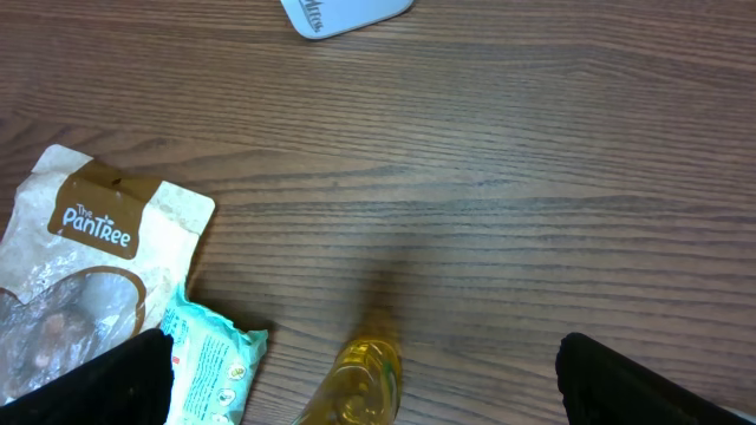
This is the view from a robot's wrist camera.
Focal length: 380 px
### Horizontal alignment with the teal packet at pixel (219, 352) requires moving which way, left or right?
Left.

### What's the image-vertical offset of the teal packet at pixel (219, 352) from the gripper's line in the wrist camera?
Down: 109 mm.

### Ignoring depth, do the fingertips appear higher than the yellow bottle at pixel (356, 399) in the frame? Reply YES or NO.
YES.

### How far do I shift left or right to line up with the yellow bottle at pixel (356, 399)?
Left: 9 mm.

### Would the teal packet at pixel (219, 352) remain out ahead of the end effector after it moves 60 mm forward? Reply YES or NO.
YES.

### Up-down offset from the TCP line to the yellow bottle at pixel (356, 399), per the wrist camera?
Down: 81 mm.

